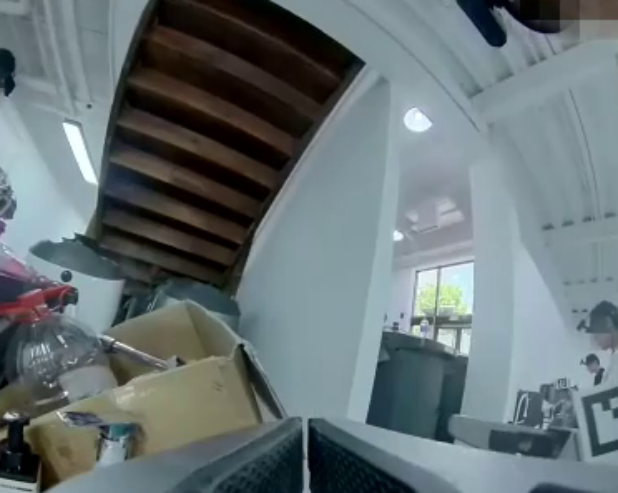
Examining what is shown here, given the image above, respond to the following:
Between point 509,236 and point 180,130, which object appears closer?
point 509,236

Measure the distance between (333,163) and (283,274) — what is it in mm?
742

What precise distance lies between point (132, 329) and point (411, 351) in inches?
40.45

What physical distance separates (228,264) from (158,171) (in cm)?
94.1

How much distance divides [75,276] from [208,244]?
123.0 centimetres

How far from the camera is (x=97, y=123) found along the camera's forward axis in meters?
1.910

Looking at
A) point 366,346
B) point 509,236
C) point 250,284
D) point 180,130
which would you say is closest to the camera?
point 366,346

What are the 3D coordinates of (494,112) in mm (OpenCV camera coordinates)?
(1133, -883, 1328)

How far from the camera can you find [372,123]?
51.19 inches

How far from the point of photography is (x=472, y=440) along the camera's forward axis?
169 mm

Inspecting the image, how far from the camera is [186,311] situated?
0.717m

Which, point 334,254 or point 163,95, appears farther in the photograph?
point 163,95

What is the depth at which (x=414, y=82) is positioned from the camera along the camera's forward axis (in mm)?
1263

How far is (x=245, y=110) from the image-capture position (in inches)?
61.13

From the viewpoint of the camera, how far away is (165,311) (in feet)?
2.253

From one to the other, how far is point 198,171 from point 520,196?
2562 mm

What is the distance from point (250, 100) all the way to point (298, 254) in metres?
1.015

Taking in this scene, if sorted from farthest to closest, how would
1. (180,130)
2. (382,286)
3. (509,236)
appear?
(180,130)
(509,236)
(382,286)

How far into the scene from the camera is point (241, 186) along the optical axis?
1.852 m

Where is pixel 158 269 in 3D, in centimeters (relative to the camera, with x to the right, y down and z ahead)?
(-131.1, 16.3, 198.3)

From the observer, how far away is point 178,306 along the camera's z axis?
71.1cm

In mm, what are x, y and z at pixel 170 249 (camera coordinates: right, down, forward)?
(-1201, -5, 2021)

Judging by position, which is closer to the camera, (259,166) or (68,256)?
(68,256)
